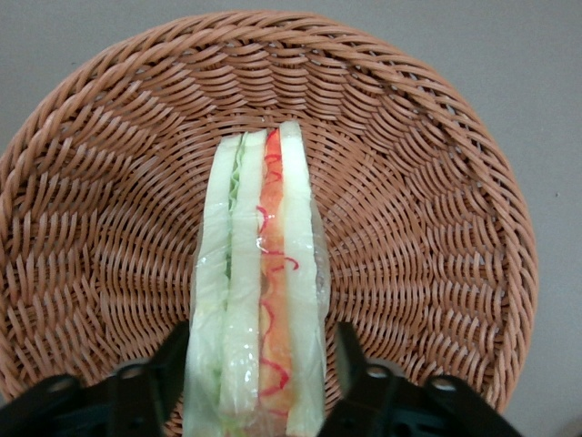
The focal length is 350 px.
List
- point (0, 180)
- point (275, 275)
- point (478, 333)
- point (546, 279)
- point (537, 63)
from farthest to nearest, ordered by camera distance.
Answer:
point (546, 279) > point (537, 63) > point (478, 333) > point (0, 180) > point (275, 275)

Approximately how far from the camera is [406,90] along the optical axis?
0.168 m

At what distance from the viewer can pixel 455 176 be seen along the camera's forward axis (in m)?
0.188

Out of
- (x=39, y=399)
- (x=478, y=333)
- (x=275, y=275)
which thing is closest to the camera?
(x=39, y=399)

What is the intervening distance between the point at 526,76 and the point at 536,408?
234 mm

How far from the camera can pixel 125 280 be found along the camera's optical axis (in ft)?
0.742

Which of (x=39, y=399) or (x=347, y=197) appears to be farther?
(x=347, y=197)

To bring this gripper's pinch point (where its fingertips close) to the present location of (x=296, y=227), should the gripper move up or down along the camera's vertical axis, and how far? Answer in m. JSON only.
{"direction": "up", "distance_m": 0.051}

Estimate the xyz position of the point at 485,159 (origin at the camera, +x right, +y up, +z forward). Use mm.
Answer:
(95, 31, 174)

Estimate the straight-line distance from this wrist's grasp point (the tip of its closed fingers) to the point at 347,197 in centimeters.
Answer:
9.9

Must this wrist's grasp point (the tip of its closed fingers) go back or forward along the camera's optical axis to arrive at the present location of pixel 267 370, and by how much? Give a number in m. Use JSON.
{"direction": "back", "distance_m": 0.044}

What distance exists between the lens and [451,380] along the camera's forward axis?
0.104m

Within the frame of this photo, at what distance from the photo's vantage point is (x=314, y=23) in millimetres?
164

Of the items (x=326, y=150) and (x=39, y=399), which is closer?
(x=39, y=399)

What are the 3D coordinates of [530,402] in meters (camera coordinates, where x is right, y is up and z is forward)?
(0.174, -0.132, 0.258)

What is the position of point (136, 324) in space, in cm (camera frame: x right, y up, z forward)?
(-10.2, -6.6, 22.9)

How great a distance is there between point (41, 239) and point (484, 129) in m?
0.240

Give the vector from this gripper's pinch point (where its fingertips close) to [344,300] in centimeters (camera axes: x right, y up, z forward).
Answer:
(4.5, 0.2, 6.6)

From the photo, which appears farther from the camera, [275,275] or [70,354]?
[70,354]

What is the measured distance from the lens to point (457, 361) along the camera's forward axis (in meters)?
0.208

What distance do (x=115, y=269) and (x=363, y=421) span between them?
0.628ft

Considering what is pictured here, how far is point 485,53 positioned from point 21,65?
289mm

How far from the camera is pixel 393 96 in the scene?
0.176m

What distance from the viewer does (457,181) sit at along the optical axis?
0.619 feet

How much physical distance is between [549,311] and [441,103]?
18.1 cm

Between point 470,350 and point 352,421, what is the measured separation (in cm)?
15.1

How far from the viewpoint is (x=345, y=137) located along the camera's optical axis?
0.216m
